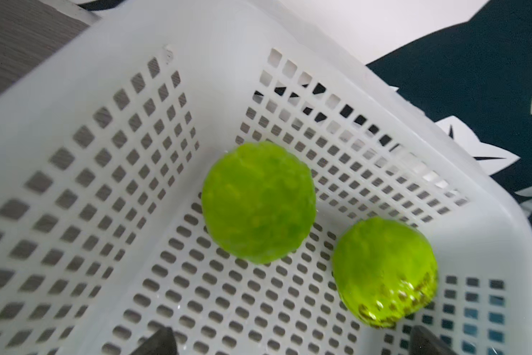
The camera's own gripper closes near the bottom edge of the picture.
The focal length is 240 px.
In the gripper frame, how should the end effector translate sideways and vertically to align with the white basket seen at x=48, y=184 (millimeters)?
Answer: Move 89 millimeters left and 54 millimeters up.
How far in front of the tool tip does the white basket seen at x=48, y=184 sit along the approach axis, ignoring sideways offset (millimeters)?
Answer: Approx. 21 millimeters.
